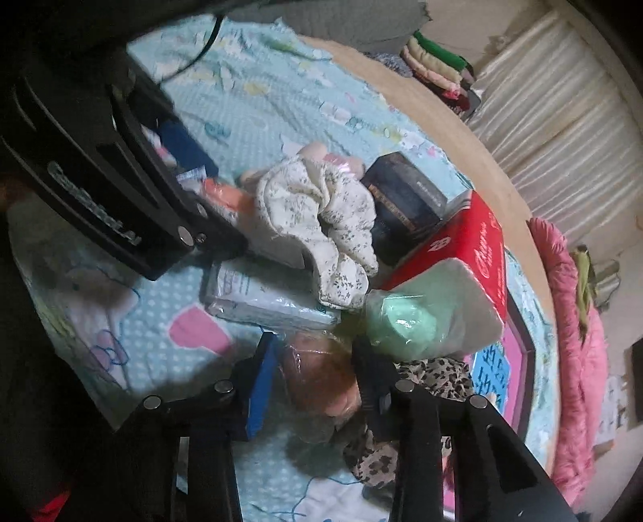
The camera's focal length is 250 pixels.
pixel of the pink-framed board = [509, 361]
camera range to the peach wrapped ball (centimeters) = 10.8
flat tissue pack (x, y) = [256, 296]
deeper of the point at [210, 111] and the point at [246, 241] = point at [210, 111]
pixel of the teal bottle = no teal bottle in view
the point at [265, 393] observed depth (centimeters) = 8.6
